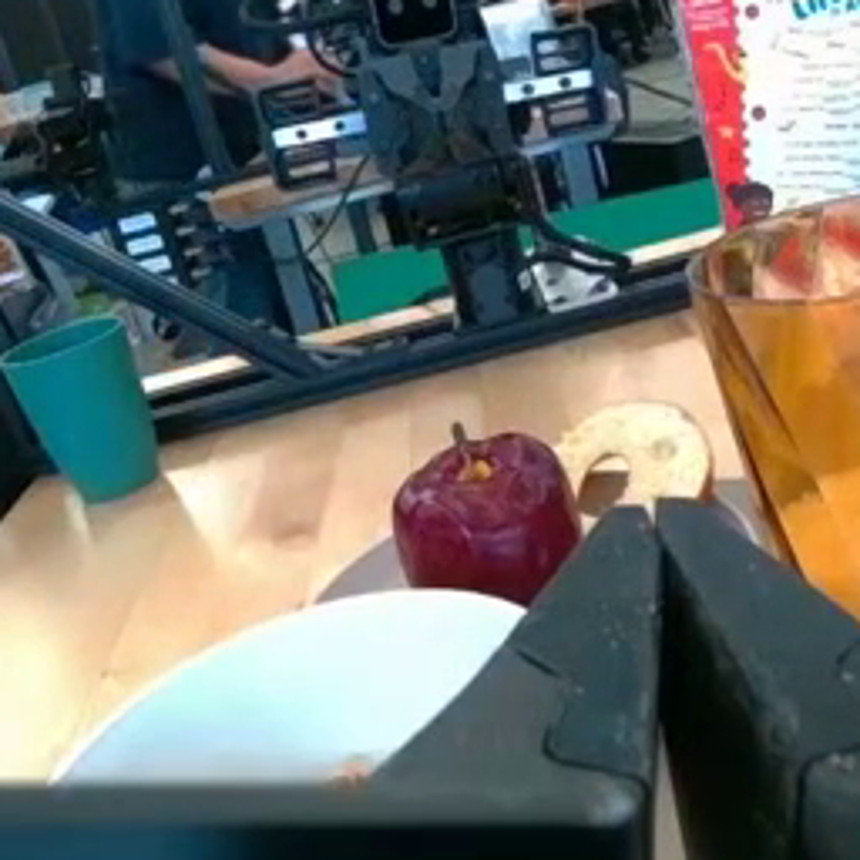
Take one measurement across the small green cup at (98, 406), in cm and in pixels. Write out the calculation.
Real size ≈ 6.5 cm
Edge pixels: (42, 435), (139, 387)
Size in the image = sqrt((139 - 42)^2 + (435 - 387)^2) = 108 px
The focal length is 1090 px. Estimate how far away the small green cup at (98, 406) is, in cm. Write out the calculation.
Depth = focal length * real size / size in the image = 1090 * 6.5 / 108 = 65.6 cm
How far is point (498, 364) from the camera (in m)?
0.748
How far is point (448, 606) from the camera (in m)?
0.331
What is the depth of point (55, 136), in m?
2.037
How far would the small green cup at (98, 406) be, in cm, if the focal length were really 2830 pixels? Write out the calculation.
Depth = focal length * real size / size in the image = 2830 * 6.5 / 108 = 170.3 cm
